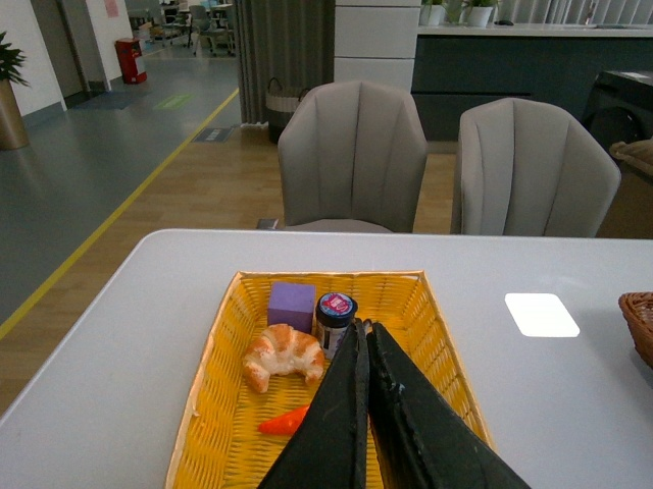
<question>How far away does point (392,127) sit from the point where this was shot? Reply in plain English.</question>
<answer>From where the picture was taken, point (392,127) is about 118.0 centimeters away.</answer>
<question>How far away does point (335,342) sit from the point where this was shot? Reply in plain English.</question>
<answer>From where the picture was taken, point (335,342) is about 50.1 centimeters away.</answer>
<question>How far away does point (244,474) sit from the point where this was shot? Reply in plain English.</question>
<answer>From where the picture was taken, point (244,474) is about 39.5 centimeters away.</answer>
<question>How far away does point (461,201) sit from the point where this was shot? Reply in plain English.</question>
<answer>From where the picture was taken, point (461,201) is about 108.7 centimeters away.</answer>
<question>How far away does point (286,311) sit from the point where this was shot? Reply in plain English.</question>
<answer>From where the picture was taken, point (286,311) is about 51.2 centimeters away.</answer>
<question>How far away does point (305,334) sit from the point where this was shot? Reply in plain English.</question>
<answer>From where the picture was taken, point (305,334) is about 50.9 centimeters away.</answer>
